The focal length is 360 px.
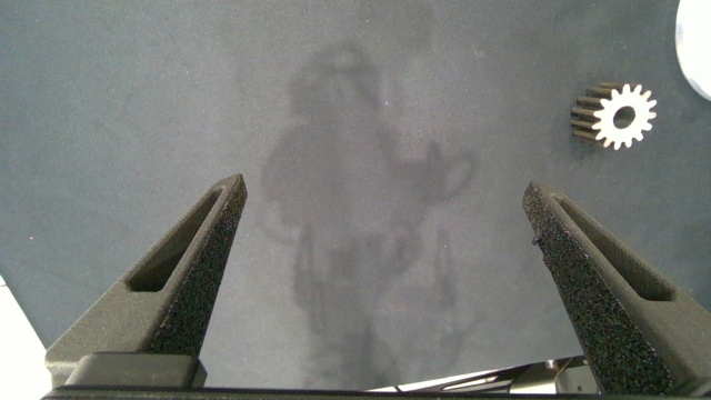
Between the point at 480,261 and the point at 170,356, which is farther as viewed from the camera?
the point at 480,261

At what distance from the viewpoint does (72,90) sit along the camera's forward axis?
0.24m

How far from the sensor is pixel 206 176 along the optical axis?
0.26 m

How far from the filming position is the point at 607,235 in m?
0.10

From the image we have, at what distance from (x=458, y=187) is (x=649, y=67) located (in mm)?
154

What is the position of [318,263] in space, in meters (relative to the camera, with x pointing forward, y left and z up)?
(0.290, 0.030, -0.052)

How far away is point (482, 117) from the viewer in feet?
0.84

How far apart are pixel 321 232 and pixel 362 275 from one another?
0.165 feet

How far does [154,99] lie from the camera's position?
242mm

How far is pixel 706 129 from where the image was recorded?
265mm

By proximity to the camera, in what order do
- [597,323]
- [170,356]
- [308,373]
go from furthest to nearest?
[308,373]
[597,323]
[170,356]

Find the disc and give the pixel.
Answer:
(697,17)

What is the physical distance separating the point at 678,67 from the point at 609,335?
0.27 metres

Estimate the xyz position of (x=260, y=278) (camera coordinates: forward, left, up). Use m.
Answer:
(0.293, 0.077, -0.064)

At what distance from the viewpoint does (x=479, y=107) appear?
0.25m

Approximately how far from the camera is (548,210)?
0.353ft

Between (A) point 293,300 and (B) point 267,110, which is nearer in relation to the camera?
(B) point 267,110

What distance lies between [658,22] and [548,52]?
0.07 metres
